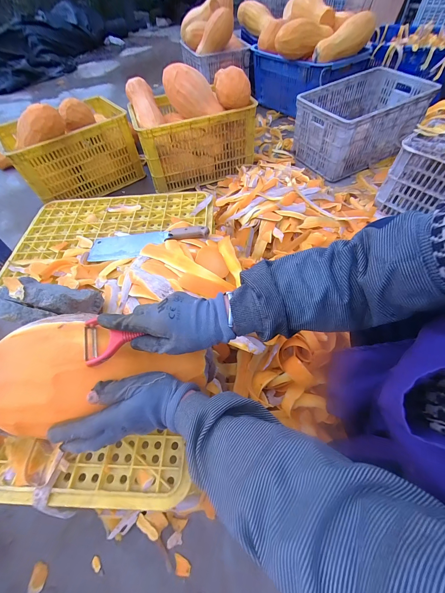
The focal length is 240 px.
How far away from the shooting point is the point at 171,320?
284 millimetres

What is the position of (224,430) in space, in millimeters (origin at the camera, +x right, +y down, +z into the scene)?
(2, 133, 241)

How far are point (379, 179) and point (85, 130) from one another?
1389mm

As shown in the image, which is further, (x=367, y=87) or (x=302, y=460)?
(x=367, y=87)

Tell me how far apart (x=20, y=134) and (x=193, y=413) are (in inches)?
55.40

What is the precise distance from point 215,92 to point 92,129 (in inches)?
23.14

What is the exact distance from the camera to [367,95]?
1445 millimetres

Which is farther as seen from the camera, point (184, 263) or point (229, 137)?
point (229, 137)

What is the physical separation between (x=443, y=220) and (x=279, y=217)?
587mm

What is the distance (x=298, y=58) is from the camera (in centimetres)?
158.6

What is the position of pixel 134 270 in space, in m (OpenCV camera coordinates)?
(-0.180, -0.054, 0.498)

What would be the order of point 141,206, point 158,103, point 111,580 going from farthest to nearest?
1. point 158,103
2. point 141,206
3. point 111,580

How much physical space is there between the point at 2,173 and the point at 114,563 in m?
2.063

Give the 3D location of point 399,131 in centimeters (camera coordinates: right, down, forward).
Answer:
(88.2, -82.4, 121.5)

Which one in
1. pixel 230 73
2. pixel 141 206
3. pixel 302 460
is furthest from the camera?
pixel 230 73

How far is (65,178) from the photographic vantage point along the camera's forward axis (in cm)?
113.7

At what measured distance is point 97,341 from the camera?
30.6 centimetres

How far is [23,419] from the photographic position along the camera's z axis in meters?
0.272

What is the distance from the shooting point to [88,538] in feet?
1.735

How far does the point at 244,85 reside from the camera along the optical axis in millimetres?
1052

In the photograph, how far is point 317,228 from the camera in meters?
0.772

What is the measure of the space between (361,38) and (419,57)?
0.422m

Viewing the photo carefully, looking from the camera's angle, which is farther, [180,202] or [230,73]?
[230,73]
